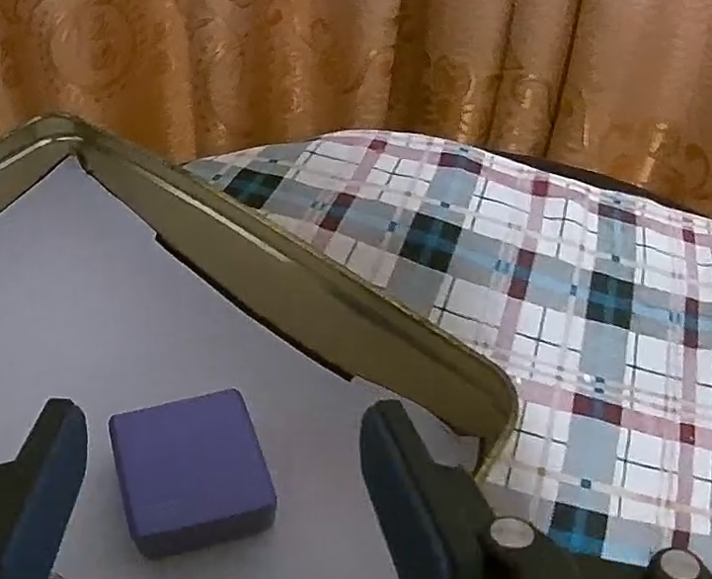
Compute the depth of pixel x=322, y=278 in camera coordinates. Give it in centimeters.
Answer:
about 18.1 centimeters
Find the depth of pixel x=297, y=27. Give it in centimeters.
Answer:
about 51.3 centimeters
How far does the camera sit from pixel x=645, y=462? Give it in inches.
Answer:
about 7.7 inches
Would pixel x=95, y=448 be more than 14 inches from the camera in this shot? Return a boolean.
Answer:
false
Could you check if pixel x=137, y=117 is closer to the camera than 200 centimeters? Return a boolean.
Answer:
true
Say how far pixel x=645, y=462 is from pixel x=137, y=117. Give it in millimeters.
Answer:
about 626 millimeters
